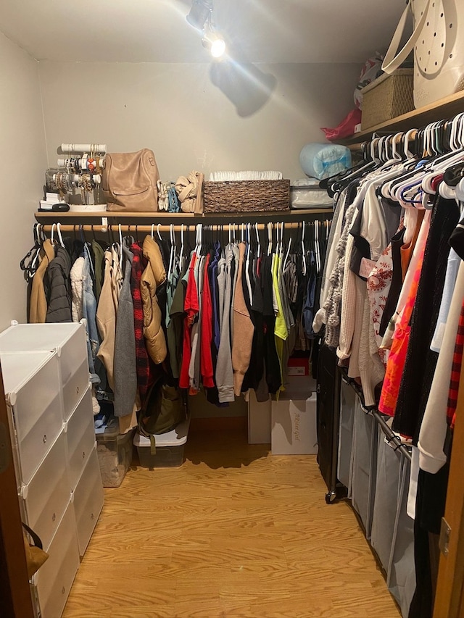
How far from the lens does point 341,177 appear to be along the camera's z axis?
225 centimetres

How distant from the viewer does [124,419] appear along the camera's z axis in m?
2.44

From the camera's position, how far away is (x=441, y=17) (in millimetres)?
1468

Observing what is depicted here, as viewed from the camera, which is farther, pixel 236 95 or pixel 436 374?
pixel 236 95

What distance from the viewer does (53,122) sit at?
259 cm

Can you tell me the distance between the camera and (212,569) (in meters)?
1.98

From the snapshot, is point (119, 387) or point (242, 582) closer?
point (242, 582)

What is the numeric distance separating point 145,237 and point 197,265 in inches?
15.7

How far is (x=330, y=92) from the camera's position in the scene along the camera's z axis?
266 centimetres

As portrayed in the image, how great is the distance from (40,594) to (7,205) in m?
1.66

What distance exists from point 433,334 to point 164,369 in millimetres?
1772

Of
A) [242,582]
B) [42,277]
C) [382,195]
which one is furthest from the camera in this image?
[42,277]

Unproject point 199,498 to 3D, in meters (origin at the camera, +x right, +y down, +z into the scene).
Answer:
(-0.18, 1.05, 2.43)

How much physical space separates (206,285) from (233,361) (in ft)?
1.44

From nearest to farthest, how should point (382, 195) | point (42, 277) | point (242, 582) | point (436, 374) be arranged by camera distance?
point (436, 374)
point (382, 195)
point (242, 582)
point (42, 277)

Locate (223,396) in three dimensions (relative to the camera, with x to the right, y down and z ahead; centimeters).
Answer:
(-5, 49, 246)

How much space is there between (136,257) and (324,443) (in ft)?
4.82

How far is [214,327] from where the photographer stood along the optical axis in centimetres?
242

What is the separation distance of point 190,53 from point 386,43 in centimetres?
105

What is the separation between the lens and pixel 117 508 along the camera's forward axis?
92.4 inches

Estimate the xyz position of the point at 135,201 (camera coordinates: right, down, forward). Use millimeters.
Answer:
(-534, -597, 2432)

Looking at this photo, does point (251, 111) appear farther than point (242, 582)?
Yes

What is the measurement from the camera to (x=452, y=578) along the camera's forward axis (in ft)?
2.42
